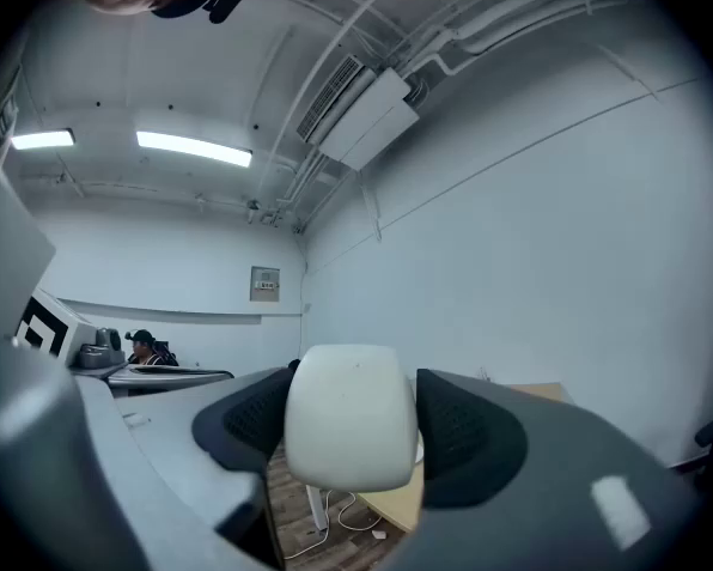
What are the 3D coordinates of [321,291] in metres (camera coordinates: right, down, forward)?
(-0.477, 0.081, 2.420)

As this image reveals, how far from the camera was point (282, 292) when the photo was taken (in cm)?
256.9

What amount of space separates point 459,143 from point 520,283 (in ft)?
3.606

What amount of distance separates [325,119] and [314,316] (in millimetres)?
2288

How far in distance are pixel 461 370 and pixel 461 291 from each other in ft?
1.673

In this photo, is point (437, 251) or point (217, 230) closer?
point (437, 251)

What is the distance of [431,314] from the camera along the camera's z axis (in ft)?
3.989

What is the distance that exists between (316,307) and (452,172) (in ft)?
7.200

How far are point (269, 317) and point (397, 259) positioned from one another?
196.6 cm

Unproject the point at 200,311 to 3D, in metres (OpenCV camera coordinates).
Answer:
(-1.961, 0.333, 1.855)

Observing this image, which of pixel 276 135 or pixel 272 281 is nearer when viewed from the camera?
pixel 276 135

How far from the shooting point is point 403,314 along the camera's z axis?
1.397m

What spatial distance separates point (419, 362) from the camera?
1.251 metres

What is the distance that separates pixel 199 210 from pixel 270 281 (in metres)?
1.493

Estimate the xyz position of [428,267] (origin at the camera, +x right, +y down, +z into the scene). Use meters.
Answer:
(0.523, -0.130, 1.254)

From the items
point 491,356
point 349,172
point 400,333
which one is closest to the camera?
point 491,356

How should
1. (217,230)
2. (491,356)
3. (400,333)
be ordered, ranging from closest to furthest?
(491,356), (400,333), (217,230)

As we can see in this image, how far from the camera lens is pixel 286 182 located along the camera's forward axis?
207.3 centimetres

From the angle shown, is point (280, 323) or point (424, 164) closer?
point (424, 164)

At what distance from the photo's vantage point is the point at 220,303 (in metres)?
2.031

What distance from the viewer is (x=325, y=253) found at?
2.375 metres

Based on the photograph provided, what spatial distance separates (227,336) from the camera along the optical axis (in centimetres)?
205.5

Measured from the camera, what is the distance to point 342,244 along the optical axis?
82.48 inches
